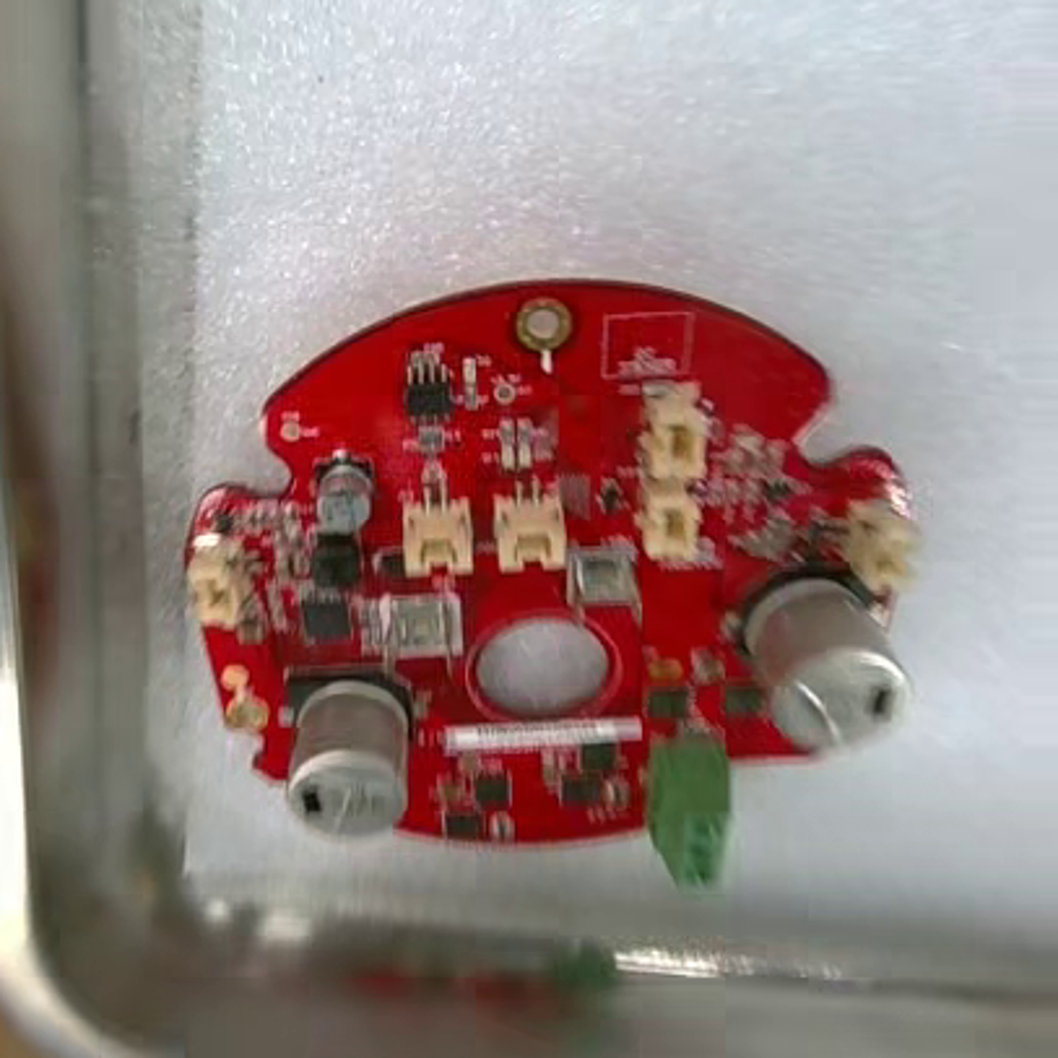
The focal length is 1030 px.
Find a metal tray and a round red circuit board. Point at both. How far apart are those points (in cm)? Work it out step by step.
Metal tray: at (6, 856), depth ≈ 13.6 cm
Round red circuit board: at (541, 593), depth ≈ 13.1 cm
Gap in the image plane ≈ 7.9 cm
Depth gap = 13.6 - 13.1 = 0.5 cm
Total distance = sqrt(gap in the image plane^2 + depth gap^2) = sqrt(7.9^2 + 0.5^2) = 7.9 cm
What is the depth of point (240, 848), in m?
0.164
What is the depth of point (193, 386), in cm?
12.9
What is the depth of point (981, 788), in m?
0.156
